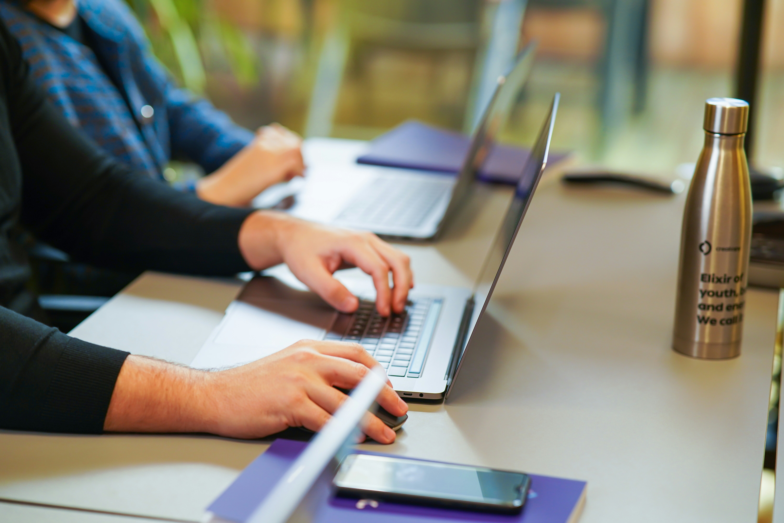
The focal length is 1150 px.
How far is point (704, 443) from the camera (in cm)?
93.1
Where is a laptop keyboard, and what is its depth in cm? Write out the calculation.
Pixel: (391, 334)
Endpoints: (327, 331), (432, 335)
Size in pixels = sqrt((432 - 327)^2 + (335 - 331)^2) = 105 px
True size: about 9.9 cm
Depth = focal length * true size / size in pixels = 1150 * 9.9 / 105 = 108.4 cm
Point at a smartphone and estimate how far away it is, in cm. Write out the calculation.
Pixel: (431, 484)
Endpoints: (337, 473), (527, 493)
Size in pixels = sqrt((527 - 337)^2 + (493 - 473)^2) = 191 px
True size: about 14.2 cm
Depth = focal length * true size / size in pixels = 1150 * 14.2 / 191 = 85.5 cm
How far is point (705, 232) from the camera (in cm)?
101.7
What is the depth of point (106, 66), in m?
1.640
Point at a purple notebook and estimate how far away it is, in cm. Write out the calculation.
Pixel: (443, 153)
Endpoints: (371, 143), (564, 158)
Size in pixels = sqrt((564 - 371)^2 + (158 - 143)^2) = 194 px
True size: about 28.7 cm
Depth = focal length * true size / size in pixels = 1150 * 28.7 / 194 = 170.1 cm
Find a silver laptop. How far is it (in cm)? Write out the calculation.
Pixel: (389, 338)
Endpoints: (194, 366), (511, 247)
Size in pixels = sqrt((511 - 194)^2 + (366 - 247)^2) = 339 px
True size: about 32.2 cm
Depth = focal length * true size / size in pixels = 1150 * 32.2 / 339 = 109.2 cm
